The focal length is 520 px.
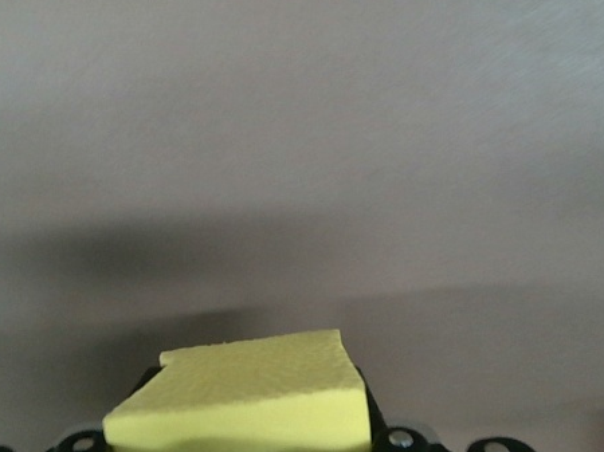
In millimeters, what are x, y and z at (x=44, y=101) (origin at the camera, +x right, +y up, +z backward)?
(-131, 64, -257)

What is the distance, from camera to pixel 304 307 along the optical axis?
25.6cm

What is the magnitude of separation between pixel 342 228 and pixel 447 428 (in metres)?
0.109

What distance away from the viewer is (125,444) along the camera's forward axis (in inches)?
4.66

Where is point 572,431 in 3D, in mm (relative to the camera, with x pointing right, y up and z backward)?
(126, -95, -248)

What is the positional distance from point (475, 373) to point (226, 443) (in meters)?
0.165

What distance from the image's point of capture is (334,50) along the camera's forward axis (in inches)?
9.30

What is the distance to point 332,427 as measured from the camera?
4.73 inches

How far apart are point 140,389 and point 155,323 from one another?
0.423ft

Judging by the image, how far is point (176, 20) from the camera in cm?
24.3

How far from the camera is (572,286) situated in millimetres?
239

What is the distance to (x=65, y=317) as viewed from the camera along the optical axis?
273 millimetres

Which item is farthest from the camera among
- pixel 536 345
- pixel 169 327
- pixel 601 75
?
pixel 169 327

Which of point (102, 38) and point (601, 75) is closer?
point (601, 75)

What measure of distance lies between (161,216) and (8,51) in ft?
0.382

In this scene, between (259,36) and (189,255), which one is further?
(189,255)

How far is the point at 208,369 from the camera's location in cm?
15.1

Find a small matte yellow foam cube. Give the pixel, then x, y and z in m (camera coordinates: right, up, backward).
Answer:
(243, 417), at (-0.013, -0.043, -0.120)
